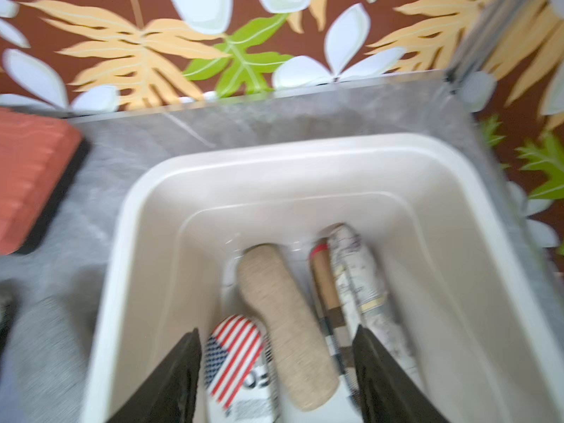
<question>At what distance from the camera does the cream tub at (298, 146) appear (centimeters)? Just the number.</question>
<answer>16.4</answer>
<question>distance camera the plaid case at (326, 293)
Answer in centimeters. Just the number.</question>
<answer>24.8</answer>
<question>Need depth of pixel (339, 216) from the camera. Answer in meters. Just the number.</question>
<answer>0.241</answer>
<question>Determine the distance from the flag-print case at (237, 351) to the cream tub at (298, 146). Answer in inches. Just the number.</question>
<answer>7.2</answer>
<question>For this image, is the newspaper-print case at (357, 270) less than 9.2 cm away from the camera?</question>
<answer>no</answer>
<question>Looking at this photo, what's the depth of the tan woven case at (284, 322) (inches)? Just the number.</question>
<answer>9.7</answer>
